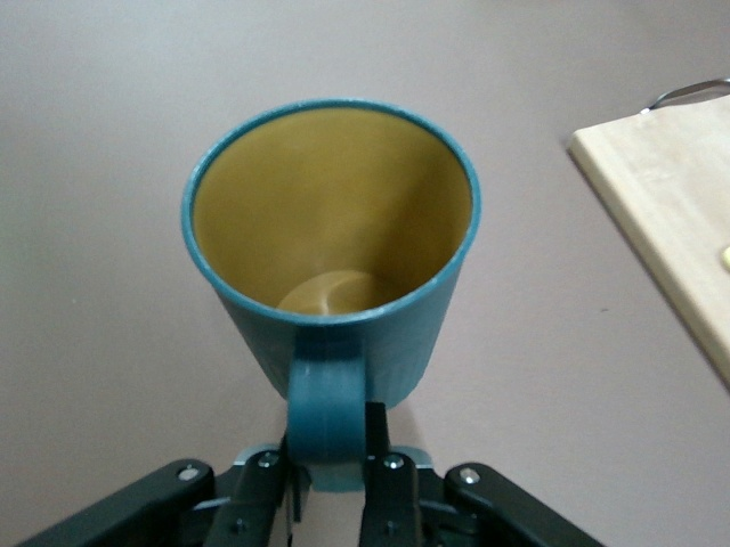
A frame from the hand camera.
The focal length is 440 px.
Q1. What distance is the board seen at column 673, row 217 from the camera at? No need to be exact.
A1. Approx. 286 millimetres.

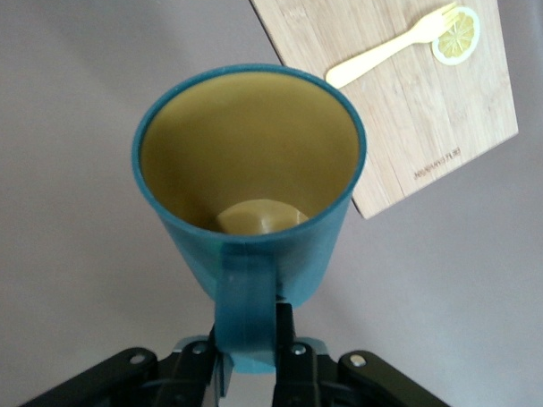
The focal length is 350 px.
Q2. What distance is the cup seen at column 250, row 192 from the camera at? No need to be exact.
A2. Approx. 187 millimetres.

